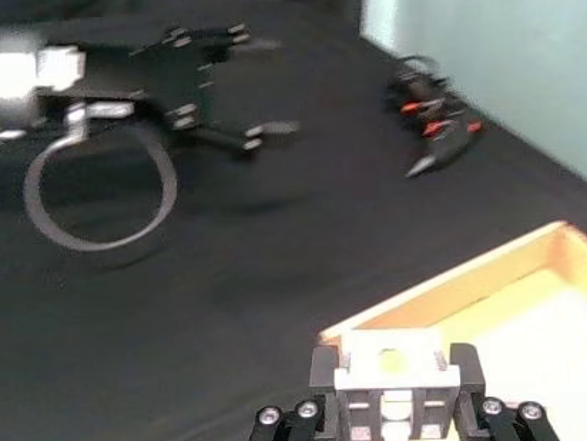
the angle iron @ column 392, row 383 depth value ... 0.147 m
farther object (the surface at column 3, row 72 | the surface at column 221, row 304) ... the surface at column 221, row 304
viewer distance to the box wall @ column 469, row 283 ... 0.351 m
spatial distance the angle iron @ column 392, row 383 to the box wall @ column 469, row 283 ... 0.221 m
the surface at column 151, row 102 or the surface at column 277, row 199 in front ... the surface at column 151, row 102
